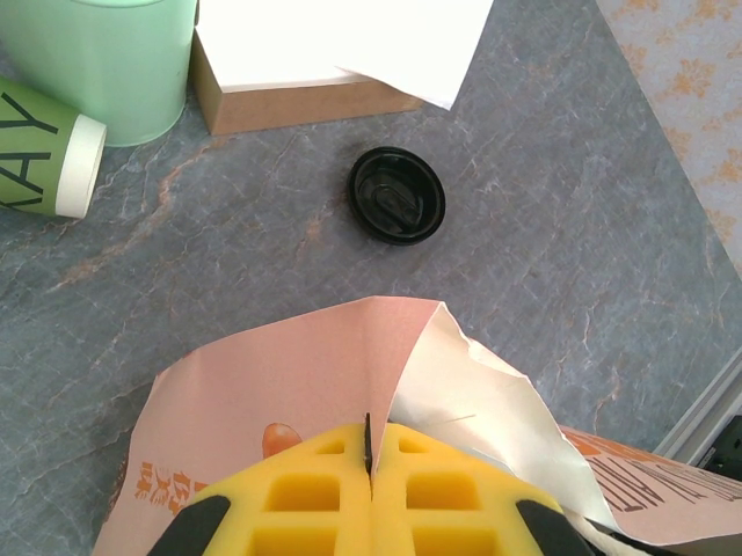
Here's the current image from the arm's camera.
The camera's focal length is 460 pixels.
Suppose the frame were flipped horizontally; would the lidless dark green cup then be rightward of the black lid?

yes

To list the lidless dark green cup ahead of the black lid when naming things across the image from one edge to the other, which edge, right or left, do you begin at?

left

If a point cloud filter discards everything beyond a cutoff distance, which of the black lid or the lidless dark green cup could survive while the other is cut?

the lidless dark green cup

At a constant speed, which of the black lid or the lidless dark green cup would the camera reach sooner if heading straight for it?

the lidless dark green cup

